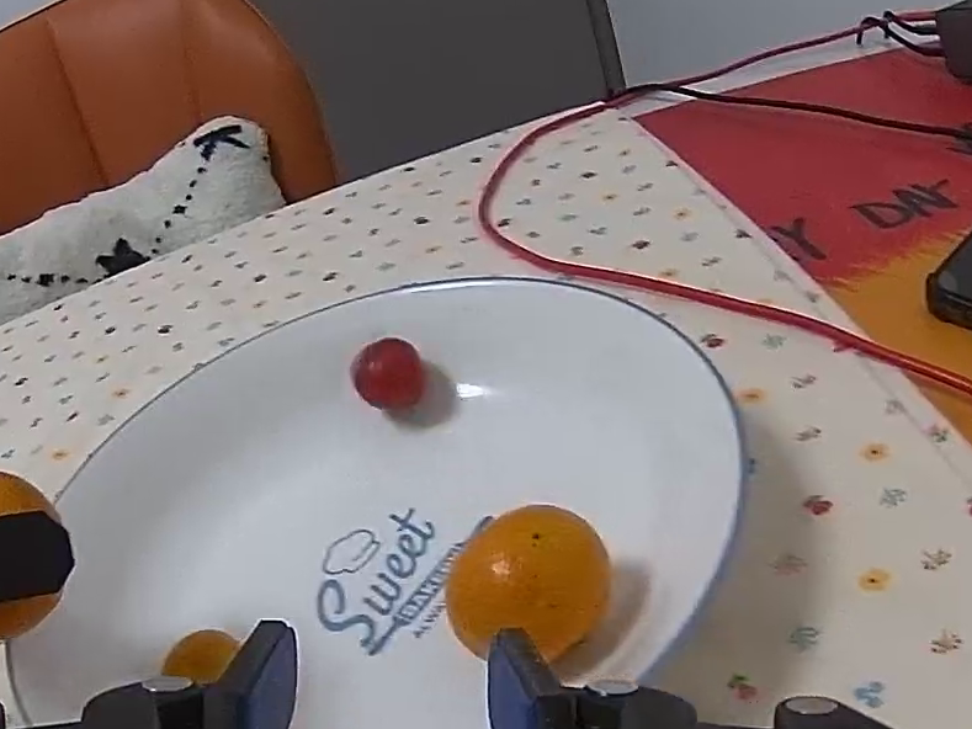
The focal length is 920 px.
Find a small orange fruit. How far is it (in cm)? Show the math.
Pixel: (530, 571)
Endpoints: (448, 579), (610, 585)
Span in the image = sqrt((610 - 448)^2 + (585 - 579)^2) = 162 px
True span: about 3.7 cm
Depth = focal length * true span / span in the image = 920 * 3.7 / 162 = 21.0 cm
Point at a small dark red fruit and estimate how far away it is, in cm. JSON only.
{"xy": [386, 372], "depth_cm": 29.8}
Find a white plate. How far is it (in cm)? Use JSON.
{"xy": [255, 494], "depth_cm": 30.6}
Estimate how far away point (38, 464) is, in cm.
38.7
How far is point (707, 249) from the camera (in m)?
0.352
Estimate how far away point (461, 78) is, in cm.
184.3
